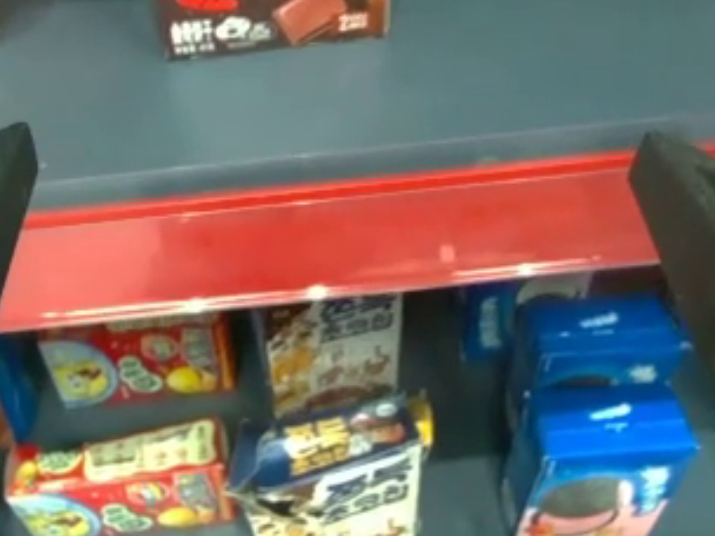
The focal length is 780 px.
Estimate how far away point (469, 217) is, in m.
0.242
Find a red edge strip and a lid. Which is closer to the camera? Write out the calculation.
Red edge strip: pixel (448, 226), depth ≈ 24.3 cm
Lid: pixel (593, 421), depth ≈ 44.5 cm
Compare the depths: 24.3 < 44.5
Closer: red edge strip
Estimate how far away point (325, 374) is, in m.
0.553
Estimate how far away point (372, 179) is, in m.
0.240
